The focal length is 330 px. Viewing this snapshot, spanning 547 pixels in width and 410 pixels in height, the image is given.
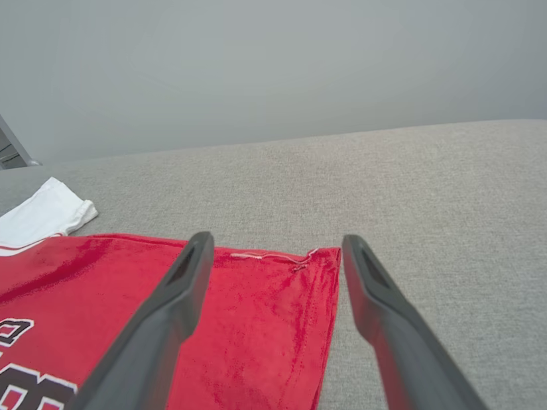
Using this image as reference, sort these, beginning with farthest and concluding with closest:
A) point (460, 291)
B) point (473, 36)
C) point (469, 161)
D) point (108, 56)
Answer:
point (108, 56) → point (473, 36) → point (469, 161) → point (460, 291)

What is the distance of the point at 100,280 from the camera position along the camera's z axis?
27.5 centimetres

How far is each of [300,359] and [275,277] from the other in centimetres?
6.5

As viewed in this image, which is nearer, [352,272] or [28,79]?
[352,272]

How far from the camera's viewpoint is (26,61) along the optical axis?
2.108 ft

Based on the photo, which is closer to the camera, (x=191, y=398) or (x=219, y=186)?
(x=191, y=398)

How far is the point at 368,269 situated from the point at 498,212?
0.254 m

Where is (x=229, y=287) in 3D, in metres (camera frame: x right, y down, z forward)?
(-0.034, 0.064, 0.251)

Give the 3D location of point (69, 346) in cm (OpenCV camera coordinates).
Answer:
(-15.1, 10.5, 23.2)

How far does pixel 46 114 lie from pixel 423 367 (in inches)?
35.05

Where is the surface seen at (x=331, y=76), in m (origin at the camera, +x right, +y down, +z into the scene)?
(0.104, -0.232, 0.594)

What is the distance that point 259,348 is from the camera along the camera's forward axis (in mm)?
212

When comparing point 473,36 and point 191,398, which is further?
point 473,36

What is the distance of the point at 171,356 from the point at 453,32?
2.077ft

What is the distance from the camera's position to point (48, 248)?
0.308 meters

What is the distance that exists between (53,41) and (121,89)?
0.478 feet

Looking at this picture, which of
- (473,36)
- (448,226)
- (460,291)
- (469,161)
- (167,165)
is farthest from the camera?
(473,36)

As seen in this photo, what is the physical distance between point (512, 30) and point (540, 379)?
551 mm

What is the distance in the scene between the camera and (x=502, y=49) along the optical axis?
53.3cm

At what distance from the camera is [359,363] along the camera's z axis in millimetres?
200

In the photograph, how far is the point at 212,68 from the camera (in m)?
0.610

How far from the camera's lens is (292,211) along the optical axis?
311 mm

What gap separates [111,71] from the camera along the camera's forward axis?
638 millimetres
